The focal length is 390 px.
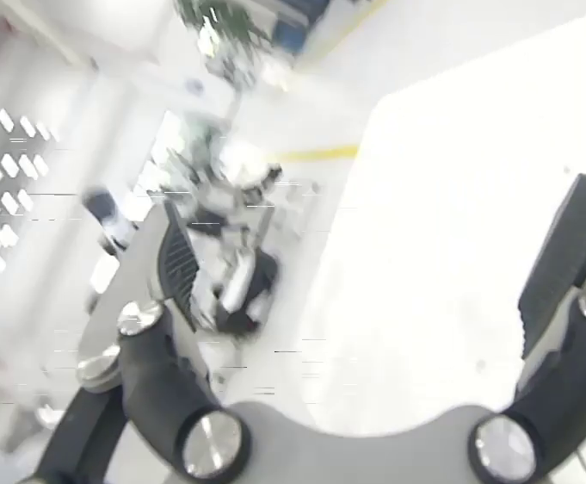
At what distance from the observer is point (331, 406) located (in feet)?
2.003

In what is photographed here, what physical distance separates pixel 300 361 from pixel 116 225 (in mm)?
2554

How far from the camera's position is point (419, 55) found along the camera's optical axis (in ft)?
6.670

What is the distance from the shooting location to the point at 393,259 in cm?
55.9

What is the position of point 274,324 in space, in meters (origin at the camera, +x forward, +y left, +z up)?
(3.044, 0.102, -0.575)

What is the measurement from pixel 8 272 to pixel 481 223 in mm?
7065

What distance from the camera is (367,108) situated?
2523mm

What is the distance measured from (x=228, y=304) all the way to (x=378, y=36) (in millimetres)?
2377

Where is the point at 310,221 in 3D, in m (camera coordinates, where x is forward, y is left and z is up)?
(2.969, -0.156, 0.173)

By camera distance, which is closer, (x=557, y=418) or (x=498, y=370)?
(x=557, y=418)

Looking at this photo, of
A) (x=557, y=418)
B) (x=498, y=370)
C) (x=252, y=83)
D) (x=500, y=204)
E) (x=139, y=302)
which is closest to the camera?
(x=557, y=418)

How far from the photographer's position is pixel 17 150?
619.4 centimetres

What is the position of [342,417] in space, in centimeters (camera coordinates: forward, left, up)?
(57.4, -7.5, -23.5)

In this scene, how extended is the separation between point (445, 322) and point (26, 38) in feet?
24.697

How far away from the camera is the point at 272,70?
18.093 feet

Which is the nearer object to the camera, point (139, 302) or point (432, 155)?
point (139, 302)

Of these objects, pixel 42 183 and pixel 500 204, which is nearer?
pixel 500 204

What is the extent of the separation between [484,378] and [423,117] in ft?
1.325

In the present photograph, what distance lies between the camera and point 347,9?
3.725 m

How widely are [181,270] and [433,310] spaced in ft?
1.295

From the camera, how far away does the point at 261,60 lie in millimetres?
5423

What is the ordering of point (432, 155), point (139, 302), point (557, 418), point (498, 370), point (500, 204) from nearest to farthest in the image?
point (557, 418) < point (139, 302) < point (498, 370) < point (500, 204) < point (432, 155)

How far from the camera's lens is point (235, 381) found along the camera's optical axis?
345.7cm
